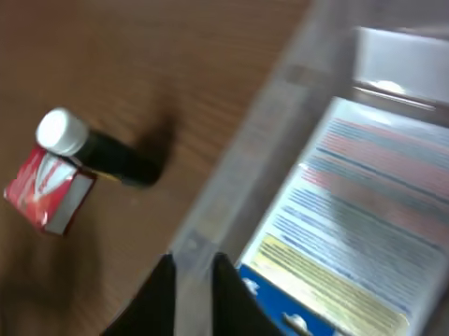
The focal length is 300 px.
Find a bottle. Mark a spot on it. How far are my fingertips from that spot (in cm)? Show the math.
Where the fingertips would meet: at (193, 277), depth ~ 9.5 cm
Bottle: at (97, 153), depth ~ 23.5 cm
Forward = object depth - fingertip depth = 23.5 - 9.5 = 14.0 cm
Right of the fingertips ~ -7.4 cm
Down from the fingertips ~ -4.5 cm
Distance = sqrt(forward**2 + right**2 + down**2) = sqrt(14.0**2 + (-7.4)**2 + (-4.5)**2) = 16.5 cm
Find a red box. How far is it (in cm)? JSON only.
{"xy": [48, 190], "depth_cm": 30.6}
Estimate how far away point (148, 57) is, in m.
0.361
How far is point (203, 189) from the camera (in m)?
0.274
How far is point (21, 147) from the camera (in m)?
0.403
